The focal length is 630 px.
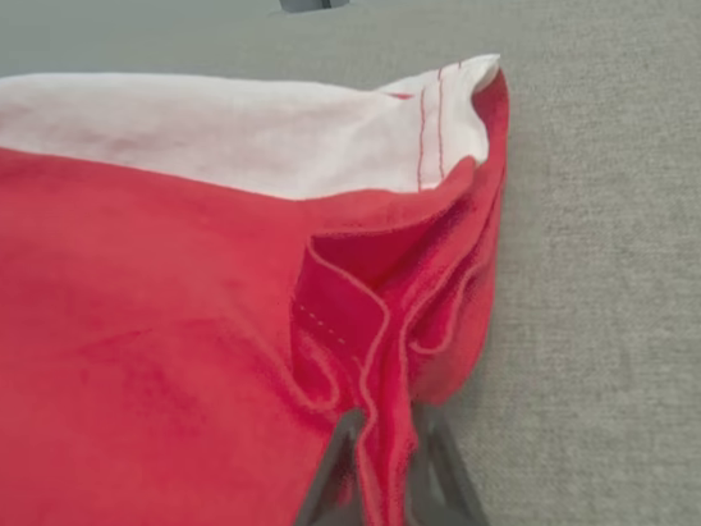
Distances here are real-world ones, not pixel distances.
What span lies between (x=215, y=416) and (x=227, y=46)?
20.2 cm

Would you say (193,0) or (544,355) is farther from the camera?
(193,0)

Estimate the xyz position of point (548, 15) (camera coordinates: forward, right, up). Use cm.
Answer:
(24.5, 7.3, 9.0)

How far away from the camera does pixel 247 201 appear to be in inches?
6.27

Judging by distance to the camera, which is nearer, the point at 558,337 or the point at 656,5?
the point at 558,337

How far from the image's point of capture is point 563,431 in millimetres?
109

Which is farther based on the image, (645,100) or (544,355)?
(645,100)

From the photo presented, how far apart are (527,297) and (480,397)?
0.028m

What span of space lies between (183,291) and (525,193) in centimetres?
8.6

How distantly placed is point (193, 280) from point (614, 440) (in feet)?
0.303

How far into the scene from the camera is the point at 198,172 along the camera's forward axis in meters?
0.169

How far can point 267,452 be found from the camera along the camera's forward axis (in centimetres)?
10.9

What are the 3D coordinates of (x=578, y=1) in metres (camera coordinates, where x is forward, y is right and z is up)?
(0.250, 0.086, 0.097)

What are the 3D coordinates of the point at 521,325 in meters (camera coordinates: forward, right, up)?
(0.129, 0.035, -0.013)

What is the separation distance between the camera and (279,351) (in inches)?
4.83

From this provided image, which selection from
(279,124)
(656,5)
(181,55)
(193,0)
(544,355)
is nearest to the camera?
(544,355)

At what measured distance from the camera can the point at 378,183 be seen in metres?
0.152

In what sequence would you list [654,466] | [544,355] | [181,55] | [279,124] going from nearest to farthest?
[654,466] → [544,355] → [279,124] → [181,55]

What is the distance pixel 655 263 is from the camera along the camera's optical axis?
0.134 meters

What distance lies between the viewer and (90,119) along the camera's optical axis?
0.586 feet

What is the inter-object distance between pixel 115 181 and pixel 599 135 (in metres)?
0.129

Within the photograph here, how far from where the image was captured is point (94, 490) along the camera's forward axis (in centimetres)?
11.2

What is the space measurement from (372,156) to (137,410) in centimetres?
7.9
